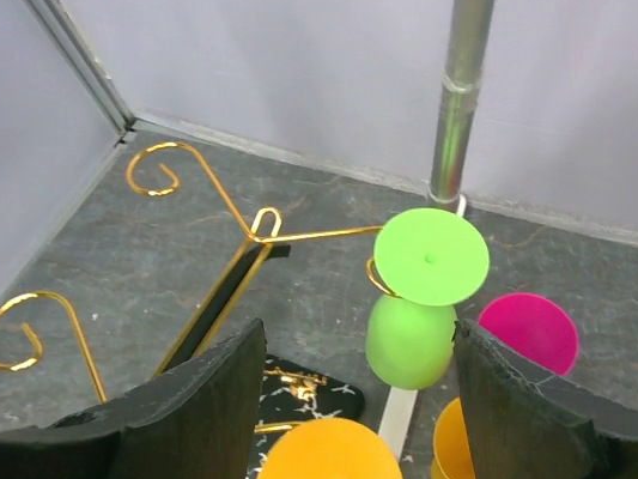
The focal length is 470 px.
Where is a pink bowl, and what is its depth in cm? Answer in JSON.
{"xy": [527, 321], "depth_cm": 42.7}
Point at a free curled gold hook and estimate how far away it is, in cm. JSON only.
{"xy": [37, 346], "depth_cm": 59.4}
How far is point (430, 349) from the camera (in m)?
0.371
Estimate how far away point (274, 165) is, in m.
0.730
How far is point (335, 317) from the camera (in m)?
0.593
